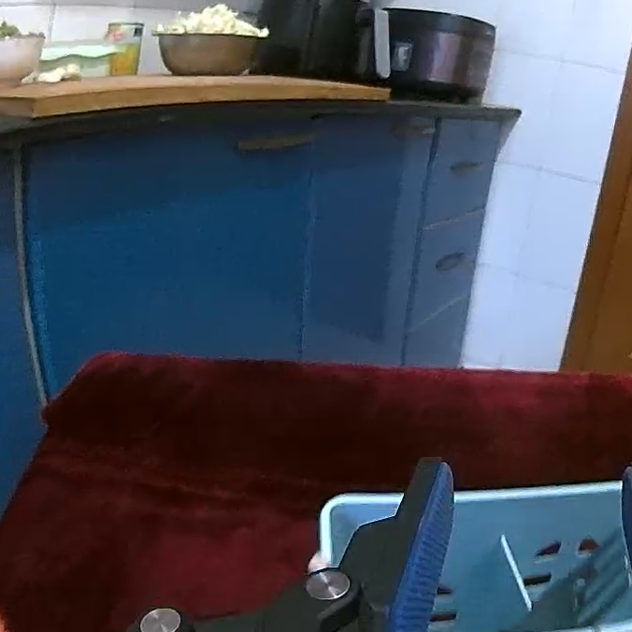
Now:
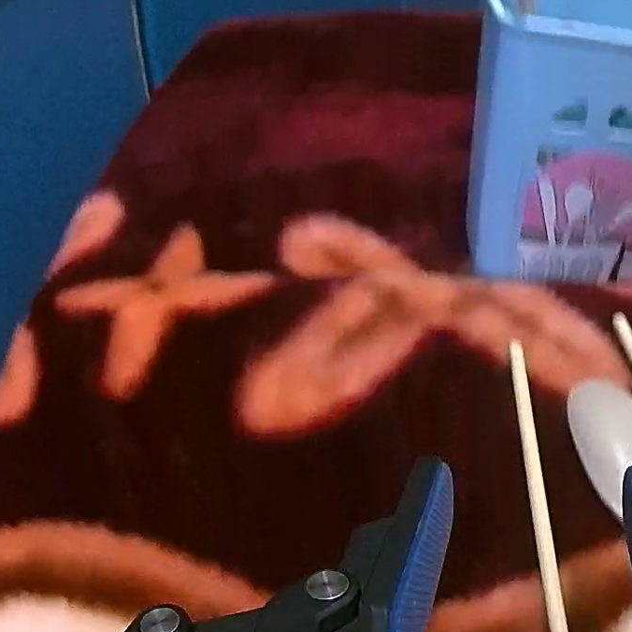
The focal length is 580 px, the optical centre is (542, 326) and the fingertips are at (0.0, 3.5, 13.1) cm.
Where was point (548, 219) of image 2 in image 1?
out of view
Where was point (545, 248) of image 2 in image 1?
out of view
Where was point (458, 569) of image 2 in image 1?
out of view
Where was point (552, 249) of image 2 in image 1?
out of view
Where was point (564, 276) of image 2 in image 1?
out of view
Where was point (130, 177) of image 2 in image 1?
[6, 594]
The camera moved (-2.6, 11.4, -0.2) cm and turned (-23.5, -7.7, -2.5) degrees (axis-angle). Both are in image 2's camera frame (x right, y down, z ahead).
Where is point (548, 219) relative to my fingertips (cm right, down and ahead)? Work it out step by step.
In image 1: out of view, so can't triangulate
Estimated depth ≈ 21.7 cm
Right of the camera = (x - centre x) × depth / focal length = (548 - 542) × 21.7 / 580 = 0.2 cm
Down from the camera = (y - centre y) × depth / focal length = (219 - 326) × 21.7 / 580 = -4.0 cm
From the fingertips = (right, down, depth) - fingertips = (0.2, -4.0, 21.7) - (0.0, 3.5, 13.1) = (0.2, -7.5, 8.6) cm
Is that point where the fingertips would close? no
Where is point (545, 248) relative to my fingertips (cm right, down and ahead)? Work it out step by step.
In image 1: out of view, so can't triangulate
Estimated depth ≈ 22.9 cm
Right of the camera = (x - centre x) × depth / focal length = (545 - 542) × 22.9 / 580 = 0.1 cm
Down from the camera = (y - centre y) × depth / focal length = (248 - 326) × 22.9 / 580 = -3.1 cm
From the fingertips = (right, down, depth) - fingertips = (0.1, -3.1, 22.9) - (0.0, 3.5, 13.1) = (0.1, -6.6, 9.8) cm
Is that point where the fingertips would close? no
